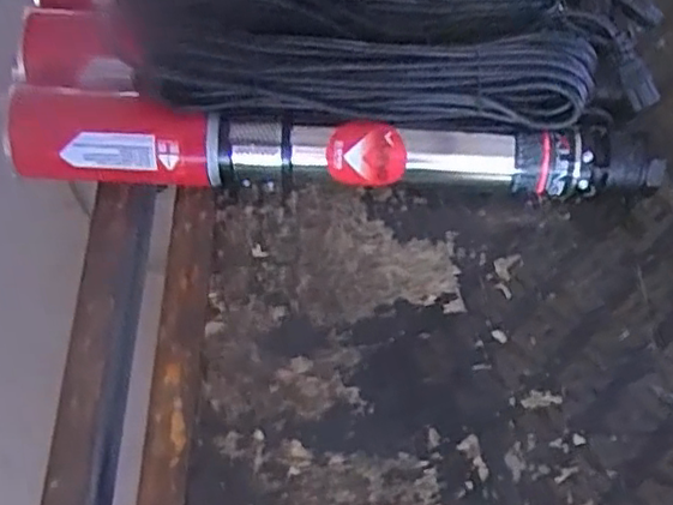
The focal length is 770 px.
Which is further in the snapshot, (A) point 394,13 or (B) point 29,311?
(B) point 29,311

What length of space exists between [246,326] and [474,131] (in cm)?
23.9

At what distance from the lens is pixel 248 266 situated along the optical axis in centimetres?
62.7

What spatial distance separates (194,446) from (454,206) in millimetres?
283

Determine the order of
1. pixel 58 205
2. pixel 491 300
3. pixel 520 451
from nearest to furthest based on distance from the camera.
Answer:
1. pixel 520 451
2. pixel 491 300
3. pixel 58 205

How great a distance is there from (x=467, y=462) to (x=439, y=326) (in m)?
0.108

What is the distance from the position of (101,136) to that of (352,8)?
0.717ft

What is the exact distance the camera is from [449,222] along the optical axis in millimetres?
646

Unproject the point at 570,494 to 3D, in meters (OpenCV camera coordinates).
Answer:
(0.169, 0.176, 0.549)

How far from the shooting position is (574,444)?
22.26 inches

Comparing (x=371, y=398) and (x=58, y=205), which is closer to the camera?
(x=371, y=398)

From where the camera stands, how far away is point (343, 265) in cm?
63.1

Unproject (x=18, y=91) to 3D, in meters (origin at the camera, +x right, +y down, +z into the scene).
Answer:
(-0.249, -0.126, 0.620)

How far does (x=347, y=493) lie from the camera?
553mm

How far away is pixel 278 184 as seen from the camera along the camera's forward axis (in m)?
0.641

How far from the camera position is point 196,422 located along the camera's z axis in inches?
22.64

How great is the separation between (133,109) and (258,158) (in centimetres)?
10.0

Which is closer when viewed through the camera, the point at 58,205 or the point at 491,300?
the point at 491,300

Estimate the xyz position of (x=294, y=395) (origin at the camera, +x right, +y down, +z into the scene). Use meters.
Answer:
(-0.031, 0.108, 0.584)

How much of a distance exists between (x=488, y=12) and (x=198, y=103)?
249 mm

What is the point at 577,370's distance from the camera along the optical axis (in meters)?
0.587

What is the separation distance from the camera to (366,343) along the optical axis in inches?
23.79

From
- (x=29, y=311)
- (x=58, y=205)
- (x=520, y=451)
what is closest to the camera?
(x=520, y=451)
